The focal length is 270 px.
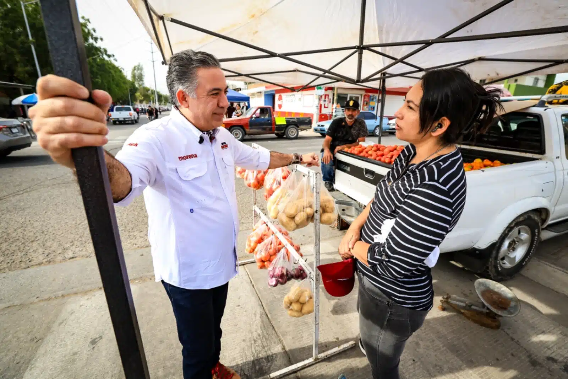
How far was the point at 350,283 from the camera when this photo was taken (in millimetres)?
1732

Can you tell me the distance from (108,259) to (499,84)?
96.4ft

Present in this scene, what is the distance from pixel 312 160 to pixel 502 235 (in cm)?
227

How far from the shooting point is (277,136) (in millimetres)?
16625

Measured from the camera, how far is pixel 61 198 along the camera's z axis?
5.59 metres

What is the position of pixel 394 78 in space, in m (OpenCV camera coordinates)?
(2.19, -2.21, 5.37)

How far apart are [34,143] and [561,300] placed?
16783 millimetres

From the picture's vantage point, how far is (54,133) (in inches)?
24.3

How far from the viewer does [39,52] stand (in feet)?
62.2

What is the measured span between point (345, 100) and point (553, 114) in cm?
2069

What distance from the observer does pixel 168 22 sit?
3.03m

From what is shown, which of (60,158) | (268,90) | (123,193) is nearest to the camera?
(60,158)

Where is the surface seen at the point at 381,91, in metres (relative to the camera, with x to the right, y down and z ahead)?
(1.94, -1.96, 5.41)

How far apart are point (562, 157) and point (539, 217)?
2.38ft

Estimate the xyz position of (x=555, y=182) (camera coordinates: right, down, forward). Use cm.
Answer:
(313, -8, 312)

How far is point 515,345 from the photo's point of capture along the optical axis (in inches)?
90.7

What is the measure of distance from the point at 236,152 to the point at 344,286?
1.18 metres

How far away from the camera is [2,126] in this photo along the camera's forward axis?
8094mm

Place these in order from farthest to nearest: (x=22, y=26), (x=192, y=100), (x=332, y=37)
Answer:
(x=22, y=26)
(x=332, y=37)
(x=192, y=100)

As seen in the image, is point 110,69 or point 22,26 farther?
point 110,69

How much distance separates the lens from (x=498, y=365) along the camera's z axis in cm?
213

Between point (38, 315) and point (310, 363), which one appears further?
point (38, 315)

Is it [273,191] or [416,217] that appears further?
[273,191]
